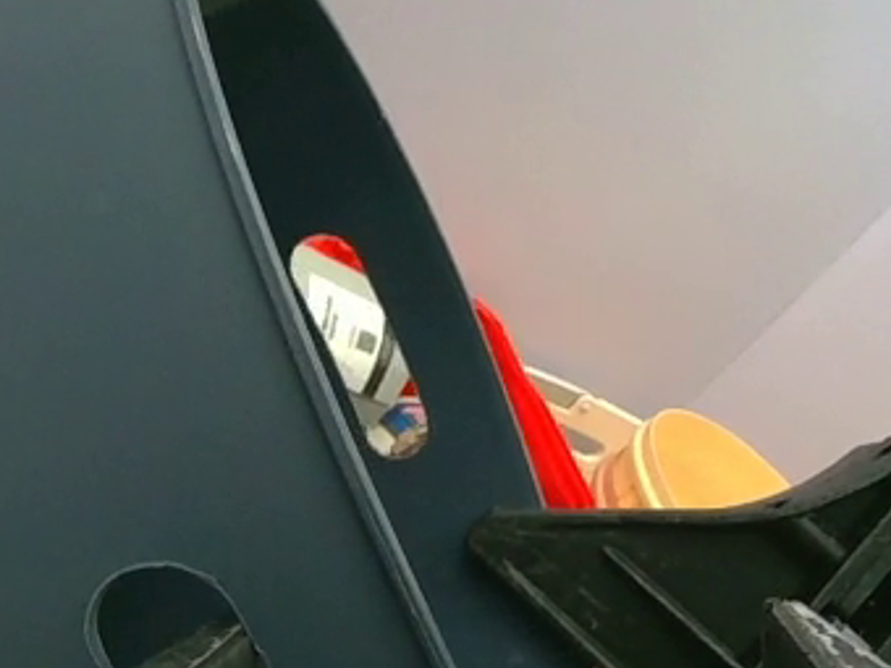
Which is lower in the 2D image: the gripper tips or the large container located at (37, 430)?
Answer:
In the 2D image, the gripper tips appear lower than the large container located at (37, 430).
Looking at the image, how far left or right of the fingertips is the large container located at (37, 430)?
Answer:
The left-right offset of the large container located at (37, 430) with respect to the end effector is 5.7 cm left.
